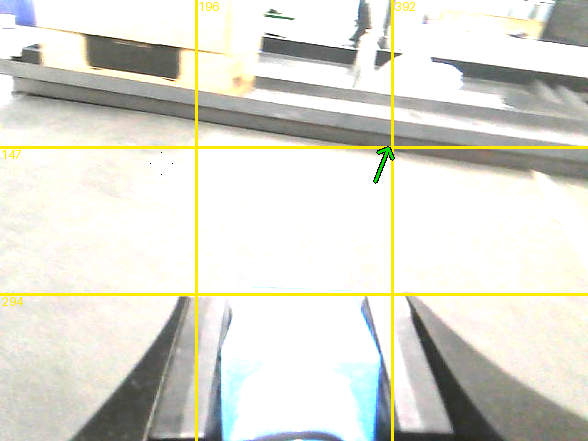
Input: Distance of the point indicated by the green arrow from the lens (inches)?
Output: 42.3
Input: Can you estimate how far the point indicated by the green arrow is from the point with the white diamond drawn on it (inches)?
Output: 20.3
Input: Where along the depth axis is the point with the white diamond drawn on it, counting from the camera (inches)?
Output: 37.2
